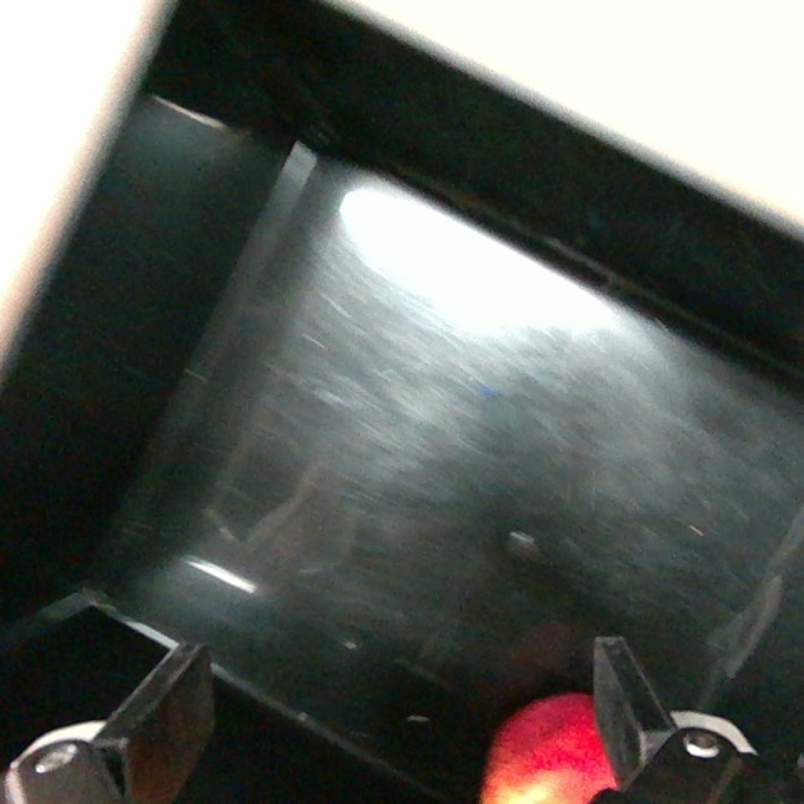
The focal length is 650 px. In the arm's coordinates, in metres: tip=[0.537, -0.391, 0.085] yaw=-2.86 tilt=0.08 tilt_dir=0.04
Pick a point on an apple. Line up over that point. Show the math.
Apple: pixel (551, 754)
Going straight down, the gripper lands at: (440, 548)
Gap right in the picture ≈ 0.040 m
Gap up in the picture ≈ -0.059 m
Picture right, in the arm's axes = (cos(yaw), sin(yaw)) = (cos(-2.86), sin(-2.86)) = (-0.961, -0.278)
Picture up, in the arm's axes = (-sin(yaw), cos(yaw)) = (0.278, -0.961)
Move = gap right × picture right + gap up × picture up = 0.040 × (-0.961, -0.278) + (-0.059) × (0.278, -0.961) = (-0.055, 0.046) m
New position = tip + move = (0.537, -0.391) + (-0.055, 0.046) = (0.482, -0.345) m
Distance to move = √((-0.055)² + 0.046²) = 0.072 m
Lined up already (within 0.02 m)? 0.072 ≥ 0.02, so no
